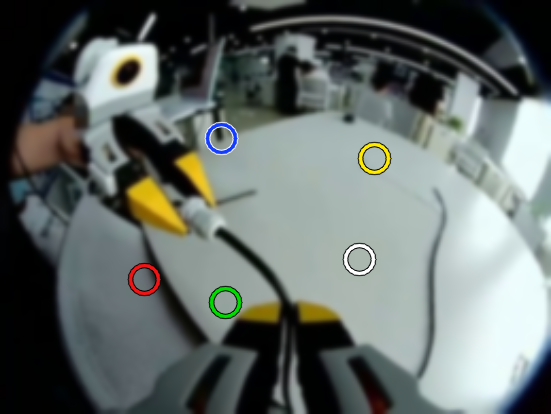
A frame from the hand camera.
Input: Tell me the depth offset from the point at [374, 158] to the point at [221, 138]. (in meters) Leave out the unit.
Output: 0.155
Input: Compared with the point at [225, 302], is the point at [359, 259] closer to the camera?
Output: No.
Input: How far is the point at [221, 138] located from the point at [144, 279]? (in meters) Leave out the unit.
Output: 0.666
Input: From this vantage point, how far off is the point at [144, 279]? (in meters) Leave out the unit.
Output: 0.228
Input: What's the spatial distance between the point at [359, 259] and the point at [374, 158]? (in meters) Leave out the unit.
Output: 0.435
